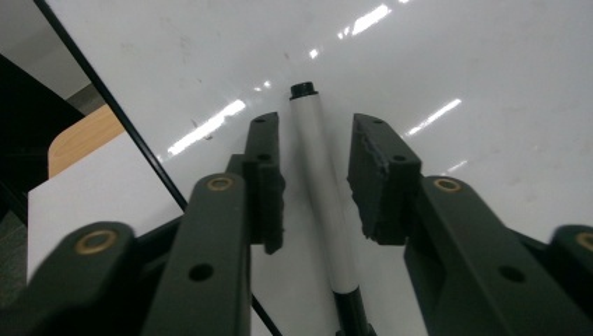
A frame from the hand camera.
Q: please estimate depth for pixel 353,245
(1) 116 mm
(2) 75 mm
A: (1) 116 mm
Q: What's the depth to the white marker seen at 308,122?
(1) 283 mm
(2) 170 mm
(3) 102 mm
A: (3) 102 mm
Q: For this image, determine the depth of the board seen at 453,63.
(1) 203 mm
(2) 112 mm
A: (2) 112 mm
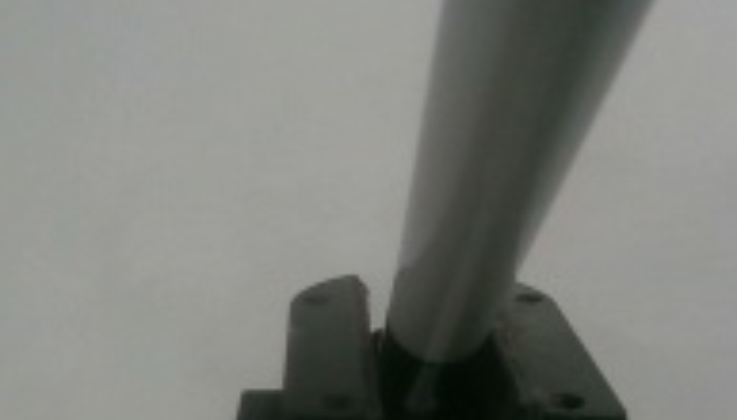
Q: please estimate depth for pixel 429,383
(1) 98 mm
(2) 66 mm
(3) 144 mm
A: (1) 98 mm
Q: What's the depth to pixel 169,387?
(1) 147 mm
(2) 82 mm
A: (1) 147 mm
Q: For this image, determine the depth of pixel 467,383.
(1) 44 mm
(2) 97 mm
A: (2) 97 mm
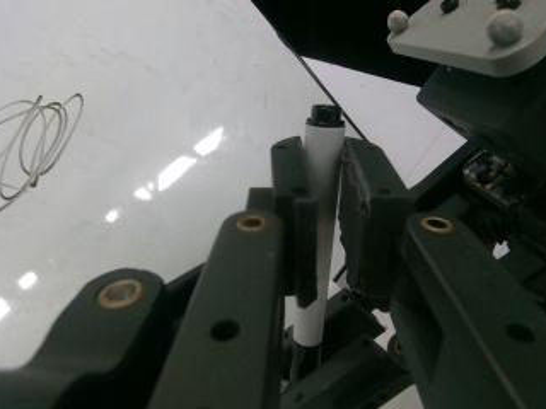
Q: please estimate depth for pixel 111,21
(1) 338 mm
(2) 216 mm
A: (2) 216 mm
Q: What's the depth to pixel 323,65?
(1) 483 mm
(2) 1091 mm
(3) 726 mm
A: (1) 483 mm
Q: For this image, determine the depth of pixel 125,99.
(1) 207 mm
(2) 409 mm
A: (1) 207 mm
